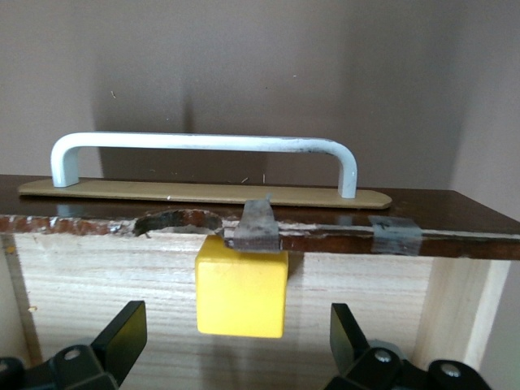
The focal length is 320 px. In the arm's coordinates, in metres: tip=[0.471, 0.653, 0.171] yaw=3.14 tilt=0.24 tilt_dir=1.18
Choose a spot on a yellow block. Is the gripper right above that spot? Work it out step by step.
Yellow block: at (242, 296)
Where the gripper would land: (242, 303)
Offset right in the picture ≈ 0.000 m
Offset up in the picture ≈ 0.004 m
Picture right, in the arm's axes = (cos(yaw), sin(yaw)) = (cos(3.14), sin(3.14)) = (-1.000, 0.002)
Picture up, in the arm's axes = (-sin(yaw), cos(yaw)) = (-0.002, -1.000)
Move = offset right × picture right + offset up × picture up = 0.000 × (-1.000, 0.002) + 0.004 × (-0.002, -1.000) = (0.000, -0.004) m
New position = tip + move = (0.471, 0.653) + (0.000, -0.004) = (0.471, 0.649) m
Length of the move = √(0.000² + (-0.004)²) = 0.004 m
Lined up (within 0.02 m)? 0.004 < 0.02, so yes
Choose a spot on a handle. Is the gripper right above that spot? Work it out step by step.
Handle: at (202, 142)
Where the gripper would land: (242, 303)
Offset right in the picture ≈ -0.020 m
Offset up in the picture ≈ 0.083 m
Picture right, in the arm's axes = (cos(yaw), sin(yaw)) = (cos(3.14), sin(3.14)) = (-1.000, 0.002)
Picture up, in the arm's axes = (-sin(yaw), cos(yaw)) = (-0.002, -1.000)
Move = offset right × picture right + offset up × picture up = -0.020 × (-1.000, 0.002) + 0.083 × (-0.002, -1.000) = (0.020, -0.083) m
New position = tip + move = (0.471, 0.653) + (0.020, -0.083) = (0.491, 0.570) m
Length of the move = √(0.020² + (-0.083)²) = 0.085 m
Lined up (within 0.02 m)? 0.085 ≥ 0.02, so no
